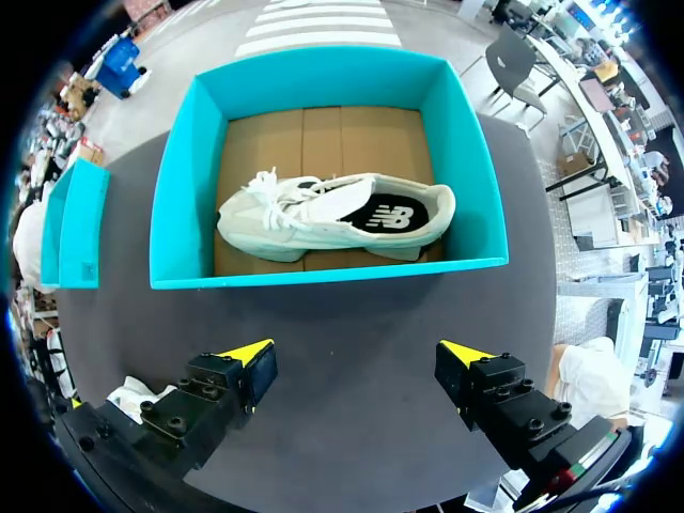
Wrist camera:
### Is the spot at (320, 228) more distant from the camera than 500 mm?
No

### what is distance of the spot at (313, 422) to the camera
299 mm from the camera.

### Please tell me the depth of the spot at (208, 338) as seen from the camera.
The camera is 291 mm from the spot at (208, 338).

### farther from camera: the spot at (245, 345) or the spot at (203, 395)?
the spot at (245, 345)

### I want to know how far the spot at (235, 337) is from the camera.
Somewhere near 296 mm.

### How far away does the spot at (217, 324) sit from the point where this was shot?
I'd say 294 mm.

